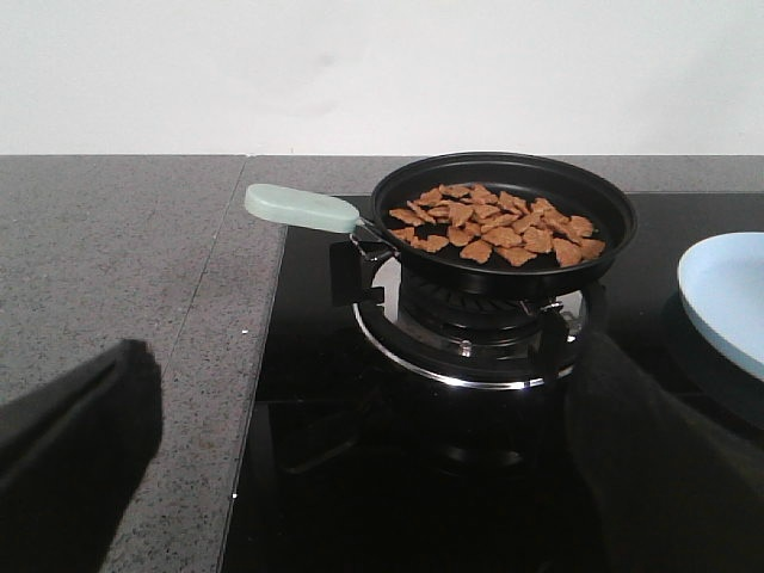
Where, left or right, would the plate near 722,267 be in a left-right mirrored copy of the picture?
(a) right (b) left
b
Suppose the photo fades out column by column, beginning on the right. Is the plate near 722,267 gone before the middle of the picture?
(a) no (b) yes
b
